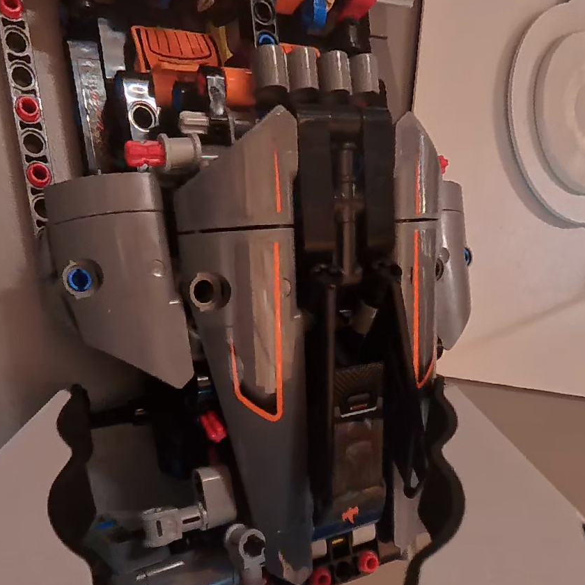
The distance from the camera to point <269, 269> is 12.4 cm.
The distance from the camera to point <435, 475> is 10.0 cm.
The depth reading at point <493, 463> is 10.0 cm.
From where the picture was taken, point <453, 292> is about 16.8 cm away.
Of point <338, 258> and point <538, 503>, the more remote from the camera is point <338, 258>.
